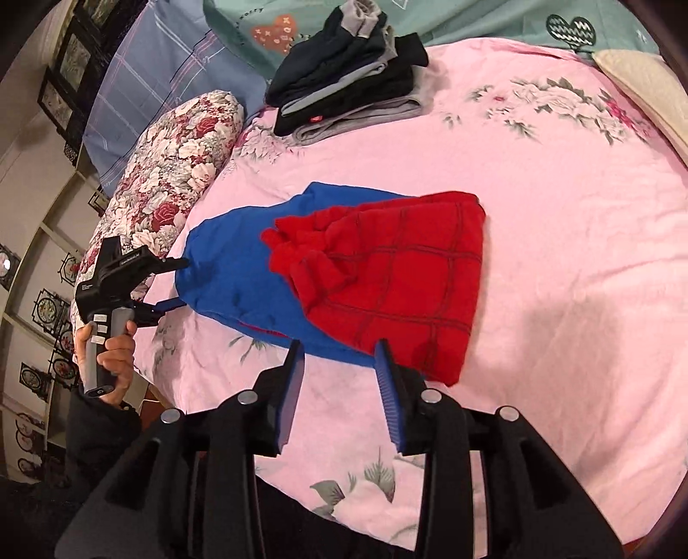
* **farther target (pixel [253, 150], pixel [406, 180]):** Pixel [253, 150].
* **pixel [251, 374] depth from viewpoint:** 22.0 cm.
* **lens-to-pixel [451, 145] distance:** 28.1 cm.
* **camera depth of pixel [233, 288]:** 27.6 cm.
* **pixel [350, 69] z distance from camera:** 28.5 cm.
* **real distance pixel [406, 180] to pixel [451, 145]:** 8.4 cm.
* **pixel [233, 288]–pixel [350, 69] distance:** 33.5 cm.
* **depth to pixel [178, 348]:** 29.4 cm.
